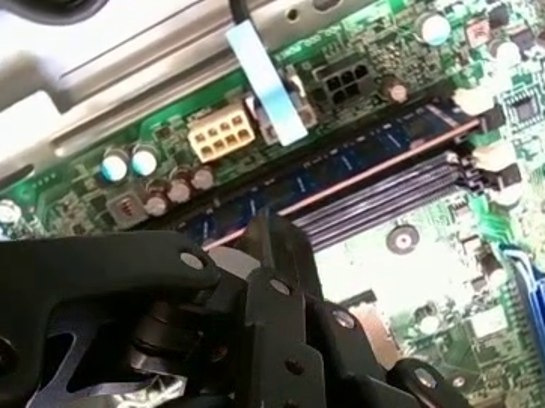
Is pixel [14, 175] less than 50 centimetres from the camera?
Yep
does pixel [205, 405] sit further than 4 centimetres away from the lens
Yep
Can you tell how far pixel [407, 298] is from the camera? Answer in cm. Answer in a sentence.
Pixel [407, 298] is at a depth of 23.0 centimetres.
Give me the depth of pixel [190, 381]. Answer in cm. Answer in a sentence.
The camera is separated from pixel [190, 381] by 10.6 centimetres.
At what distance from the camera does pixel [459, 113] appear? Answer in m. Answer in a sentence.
In this image, the depth of pixel [459, 113] is roughly 0.177 metres.
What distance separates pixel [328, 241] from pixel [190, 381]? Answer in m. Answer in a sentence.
distance from pixel [328, 241] to pixel [190, 381] is roughly 0.111 metres
